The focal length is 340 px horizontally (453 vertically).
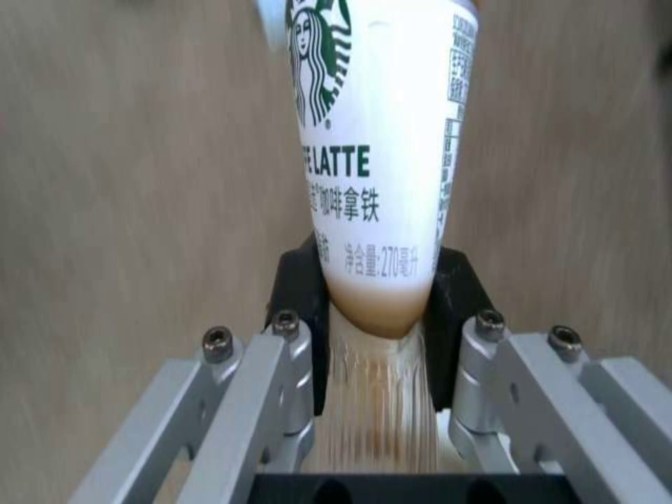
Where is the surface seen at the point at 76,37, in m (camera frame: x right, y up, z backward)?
(-0.326, 0.201, -0.423)

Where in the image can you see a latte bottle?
(378,160)

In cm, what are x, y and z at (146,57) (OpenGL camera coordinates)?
(-24.2, 18.5, -42.9)

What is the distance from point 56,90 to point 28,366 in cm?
24.2

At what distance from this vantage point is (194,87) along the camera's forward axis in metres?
0.43

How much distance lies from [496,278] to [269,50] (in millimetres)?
372

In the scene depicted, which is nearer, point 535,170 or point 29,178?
point 29,178

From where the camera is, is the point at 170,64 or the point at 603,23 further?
the point at 603,23

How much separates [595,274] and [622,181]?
122 millimetres

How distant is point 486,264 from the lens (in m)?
0.43

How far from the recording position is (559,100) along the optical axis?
1.625ft

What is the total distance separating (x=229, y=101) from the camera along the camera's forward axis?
1.419ft

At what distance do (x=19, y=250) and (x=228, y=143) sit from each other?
238 mm

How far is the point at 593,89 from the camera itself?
0.51 metres

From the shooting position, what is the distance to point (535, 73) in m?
0.50

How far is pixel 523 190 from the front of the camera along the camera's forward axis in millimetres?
459

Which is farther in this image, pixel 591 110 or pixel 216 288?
pixel 591 110

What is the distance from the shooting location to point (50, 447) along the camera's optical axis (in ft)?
1.10
